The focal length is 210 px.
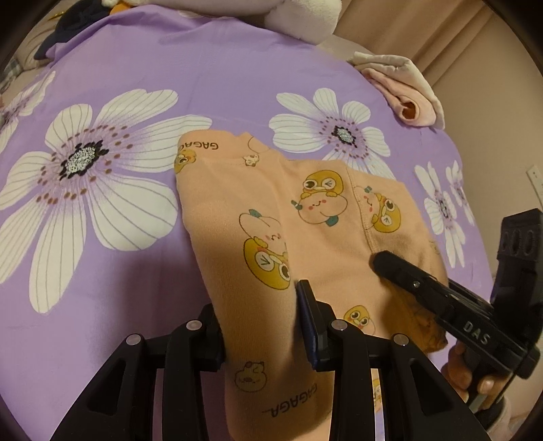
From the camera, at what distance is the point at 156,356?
62mm

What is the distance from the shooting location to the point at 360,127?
317 millimetres

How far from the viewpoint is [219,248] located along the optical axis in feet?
0.291

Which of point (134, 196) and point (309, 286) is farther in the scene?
point (134, 196)

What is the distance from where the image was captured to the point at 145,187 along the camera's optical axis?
13.9 centimetres

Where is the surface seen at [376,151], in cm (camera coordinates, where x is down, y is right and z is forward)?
(-14.0, 18.1, 30.6)

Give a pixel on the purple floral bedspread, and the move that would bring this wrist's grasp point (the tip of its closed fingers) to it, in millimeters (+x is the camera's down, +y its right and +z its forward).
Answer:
[101, 189], offset (-69, -132, -8)

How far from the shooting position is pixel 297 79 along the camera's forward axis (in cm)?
29.9

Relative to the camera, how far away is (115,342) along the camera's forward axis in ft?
0.289

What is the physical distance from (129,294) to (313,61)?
462 millimetres

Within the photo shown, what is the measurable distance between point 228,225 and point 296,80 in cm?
33.9

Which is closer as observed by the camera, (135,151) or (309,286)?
(309,286)

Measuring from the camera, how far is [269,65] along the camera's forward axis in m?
0.281

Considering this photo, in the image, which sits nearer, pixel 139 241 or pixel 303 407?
pixel 303 407

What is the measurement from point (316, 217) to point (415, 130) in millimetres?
487

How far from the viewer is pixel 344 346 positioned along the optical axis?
65mm

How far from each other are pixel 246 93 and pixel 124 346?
0.301 m

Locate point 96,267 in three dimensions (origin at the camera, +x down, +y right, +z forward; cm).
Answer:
(2.3, -11.5, 10.1)
